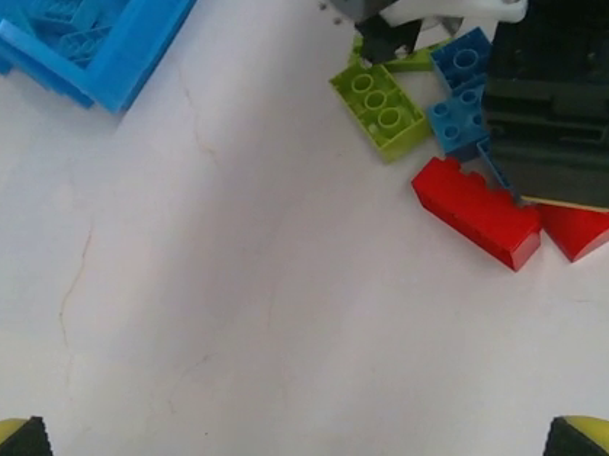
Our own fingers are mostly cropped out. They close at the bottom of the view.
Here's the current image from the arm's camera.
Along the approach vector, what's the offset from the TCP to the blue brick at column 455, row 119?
9.4 in
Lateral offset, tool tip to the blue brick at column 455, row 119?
right 3.5 in
